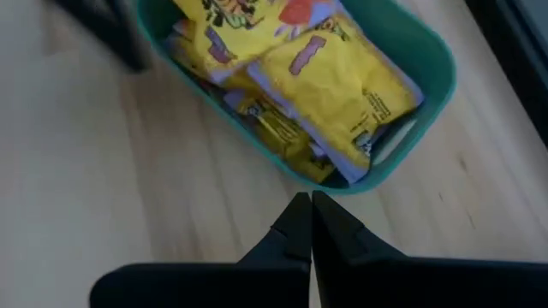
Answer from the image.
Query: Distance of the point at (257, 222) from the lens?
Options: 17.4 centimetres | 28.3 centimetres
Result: 17.4 centimetres
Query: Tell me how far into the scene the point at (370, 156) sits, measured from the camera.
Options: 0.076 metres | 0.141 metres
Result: 0.141 metres
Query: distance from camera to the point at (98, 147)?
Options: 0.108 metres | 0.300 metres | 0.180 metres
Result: 0.180 metres
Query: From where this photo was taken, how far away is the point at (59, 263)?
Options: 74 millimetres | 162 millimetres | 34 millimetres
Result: 162 millimetres
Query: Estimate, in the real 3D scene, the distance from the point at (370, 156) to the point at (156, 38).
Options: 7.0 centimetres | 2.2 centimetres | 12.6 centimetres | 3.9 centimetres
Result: 12.6 centimetres
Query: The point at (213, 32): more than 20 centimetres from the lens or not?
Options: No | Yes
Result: No
